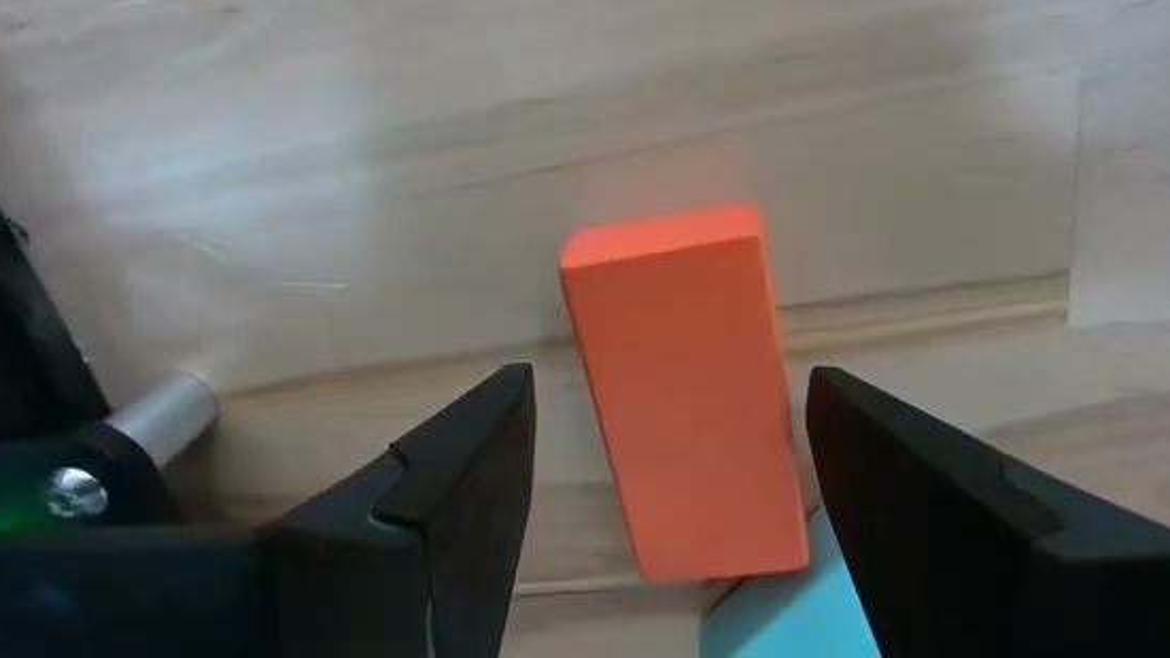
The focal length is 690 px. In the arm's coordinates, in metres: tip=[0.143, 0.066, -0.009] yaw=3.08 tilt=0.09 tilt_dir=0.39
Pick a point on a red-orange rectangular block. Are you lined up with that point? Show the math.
Red-orange rectangular block: pixel (667, 274)
Where the gripper would land: (690, 402)
Gap right in the image ≈ -0.003 m
Gap up in the image ≈ 0.024 m
Image right, in the arm's axes = (cos(yaw), sin(yaw)) = (cos(3.08), sin(3.08)) = (-0.998, 0.062)
Image up, in the arm's axes = (-sin(yaw), cos(yaw)) = (-0.062, -0.998)
Move = gap right × image right + gap up × image up = -0.003 × (-0.998, 0.062) + 0.024 × (-0.062, -0.998) = (0.002, -0.024) m
New position = tip + move = (0.143, 0.066) + (0.002, -0.024) = (0.145, 0.042) m
Length of the move = √(0.002² + (-0.024)²) = 0.024 m
Lined up (within 0.02 m)? 0.024 ≥ 0.02, so no
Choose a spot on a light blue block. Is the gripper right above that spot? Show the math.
Light blue block: pixel (795, 616)
Where the gripper would land: (690, 402)
Gap right in the image ≈ 0.020 m
Gap up in the image ≈ -0.042 m
Image right, in the arm's axes = (cos(yaw), sin(yaw)) = (cos(3.08), sin(3.08)) = (-0.998, 0.062)
Image up, in the arm's axes = (-sin(yaw), cos(yaw)) = (-0.062, -0.998)
Move = gap right × image right + gap up × image up = 0.020 × (-0.998, 0.062) + (-0.042) × (-0.062, -0.998) = (-0.017, 0.043) m
New position = tip + move = (0.143, 0.066) + (-0.017, 0.043) = (0.126, 0.109) m
Length of the move = √((-0.017)² + 0.043²) = 0.046 m
Lined up (within 0.02 m)? 0.046 ≥ 0.02, so no
